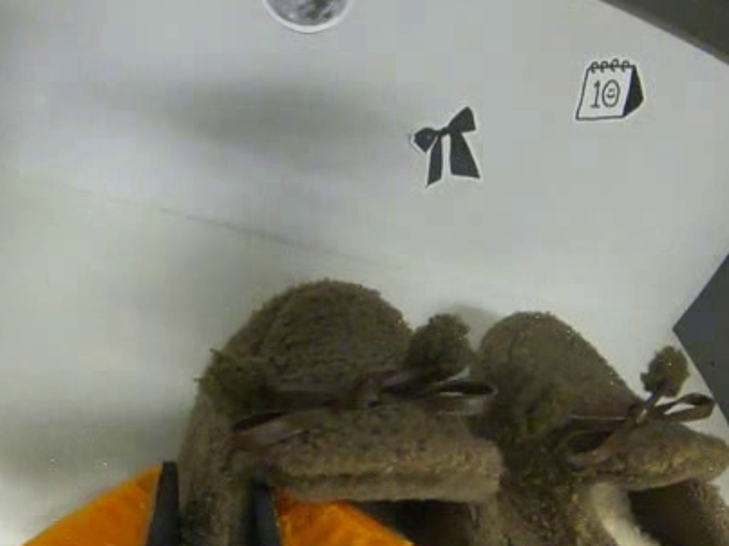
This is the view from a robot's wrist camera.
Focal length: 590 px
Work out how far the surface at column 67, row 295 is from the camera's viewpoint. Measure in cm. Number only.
25.1
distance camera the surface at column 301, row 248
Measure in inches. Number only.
14.3
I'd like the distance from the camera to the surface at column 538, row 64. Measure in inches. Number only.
11.3
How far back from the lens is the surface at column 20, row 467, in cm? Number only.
16.9
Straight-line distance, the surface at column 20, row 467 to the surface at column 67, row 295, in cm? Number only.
11.0
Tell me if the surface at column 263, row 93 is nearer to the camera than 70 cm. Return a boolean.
True
